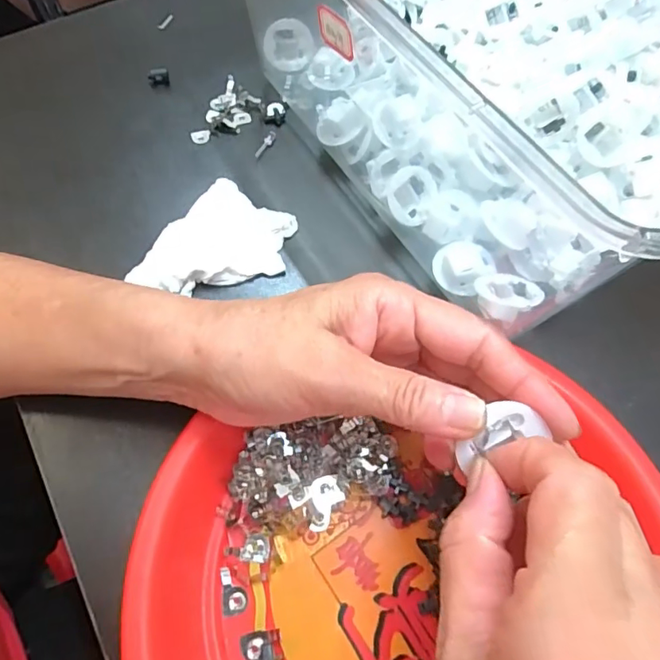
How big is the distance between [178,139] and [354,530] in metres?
0.269

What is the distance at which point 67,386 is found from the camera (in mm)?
233

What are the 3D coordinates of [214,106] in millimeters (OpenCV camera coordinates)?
(-83, -160, 358)

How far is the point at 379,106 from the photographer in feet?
1.023

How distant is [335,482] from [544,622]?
5.27 inches

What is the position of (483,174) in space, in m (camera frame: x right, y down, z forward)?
(0.090, -0.093, 0.307)

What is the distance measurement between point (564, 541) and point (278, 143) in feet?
0.972

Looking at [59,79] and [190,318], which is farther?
[59,79]

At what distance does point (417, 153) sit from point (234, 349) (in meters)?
0.201

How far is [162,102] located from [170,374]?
0.816 feet

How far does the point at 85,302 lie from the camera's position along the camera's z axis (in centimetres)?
22.2

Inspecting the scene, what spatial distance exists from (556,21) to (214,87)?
23.7 cm

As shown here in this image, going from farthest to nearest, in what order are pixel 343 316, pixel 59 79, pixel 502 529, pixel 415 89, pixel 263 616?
pixel 59 79 → pixel 415 89 → pixel 263 616 → pixel 343 316 → pixel 502 529

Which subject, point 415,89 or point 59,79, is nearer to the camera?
point 415,89

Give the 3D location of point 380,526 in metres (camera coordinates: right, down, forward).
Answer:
(0.022, 0.089, 0.248)

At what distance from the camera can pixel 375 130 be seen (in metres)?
0.313

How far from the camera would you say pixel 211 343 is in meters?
0.194

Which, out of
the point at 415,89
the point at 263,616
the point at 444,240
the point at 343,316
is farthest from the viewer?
the point at 415,89

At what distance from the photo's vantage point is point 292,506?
249 millimetres

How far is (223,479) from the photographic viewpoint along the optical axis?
24.7 cm

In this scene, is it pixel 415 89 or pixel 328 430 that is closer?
pixel 328 430

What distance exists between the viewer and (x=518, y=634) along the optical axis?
13.0 cm

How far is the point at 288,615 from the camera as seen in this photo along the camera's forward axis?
0.762ft
